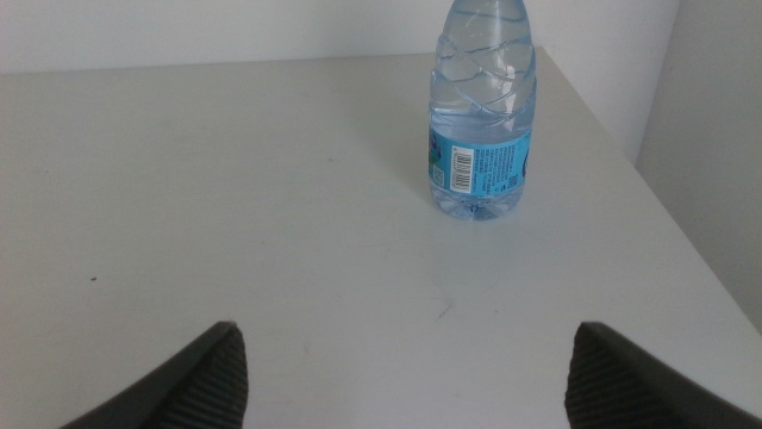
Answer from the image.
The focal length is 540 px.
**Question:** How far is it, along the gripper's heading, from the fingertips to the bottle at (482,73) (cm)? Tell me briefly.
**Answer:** The bottle at (482,73): 21.7 cm.

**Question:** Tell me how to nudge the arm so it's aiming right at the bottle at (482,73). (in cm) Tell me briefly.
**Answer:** 5.1 cm to the right and 3.9 cm up.

